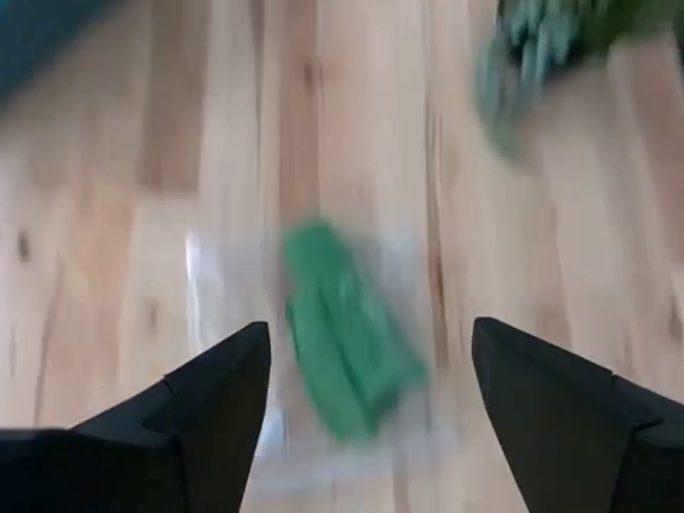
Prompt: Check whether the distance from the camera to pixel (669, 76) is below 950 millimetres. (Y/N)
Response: Y.

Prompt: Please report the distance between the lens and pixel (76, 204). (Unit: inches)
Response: 12.7

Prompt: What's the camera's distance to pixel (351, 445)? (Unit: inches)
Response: 11.6

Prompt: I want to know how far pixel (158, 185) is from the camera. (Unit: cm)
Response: 33.4

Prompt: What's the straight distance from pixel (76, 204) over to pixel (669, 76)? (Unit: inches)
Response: 19.7

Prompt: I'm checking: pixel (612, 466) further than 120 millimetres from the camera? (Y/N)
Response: N.

